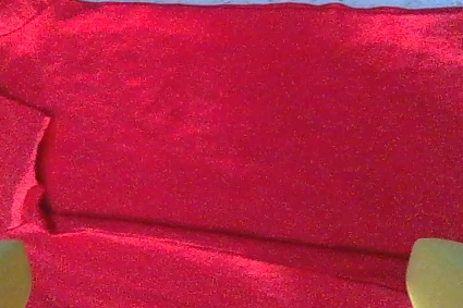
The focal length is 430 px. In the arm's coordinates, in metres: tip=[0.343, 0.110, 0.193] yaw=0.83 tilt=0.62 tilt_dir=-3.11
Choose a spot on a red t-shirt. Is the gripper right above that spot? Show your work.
Red t-shirt: at (220, 179)
Going straight down, the gripper lands at: (351, 152)
Offset right in the image ≈ -0.086 m
Offset up in the image ≈ -0.023 m
Image right, in the arm's axes = (cos(yaw), sin(yaw)) = (cos(0.83), sin(0.83)) = (0.675, 0.738)
Image up, in the arm's axes = (-sin(yaw), cos(yaw)) = (-0.738, 0.675)
Move = offset right * image right + offset up * image up = -0.086 * (0.675, 0.738) + (-0.023) * (-0.738, 0.675) = (-0.041, -0.079) m
Goal = tip + move = (0.343, 0.110) + (-0.041, -0.079) = (0.302, 0.031) m
Length of the move = sqrt((-0.041)^2 + (-0.079)^2) = 0.089 m
Lined up (within 0.02 m)? 0.089 >= 0.02, so no
